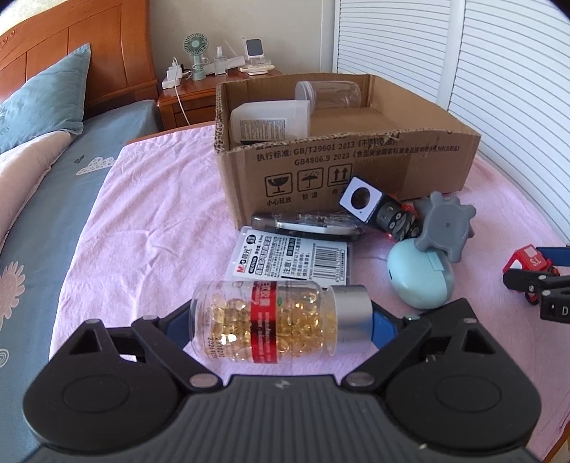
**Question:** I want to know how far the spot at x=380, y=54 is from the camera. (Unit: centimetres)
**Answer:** approx. 76.6 centimetres

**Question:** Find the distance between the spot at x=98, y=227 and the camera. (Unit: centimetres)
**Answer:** approx. 23.0 centimetres

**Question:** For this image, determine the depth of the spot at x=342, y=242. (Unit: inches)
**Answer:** approx. 7.7 inches

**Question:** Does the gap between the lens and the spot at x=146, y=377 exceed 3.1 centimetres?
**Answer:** yes

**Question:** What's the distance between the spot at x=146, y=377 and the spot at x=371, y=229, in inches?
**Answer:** approx. 7.9 inches

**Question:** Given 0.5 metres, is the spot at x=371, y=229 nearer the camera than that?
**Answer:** yes

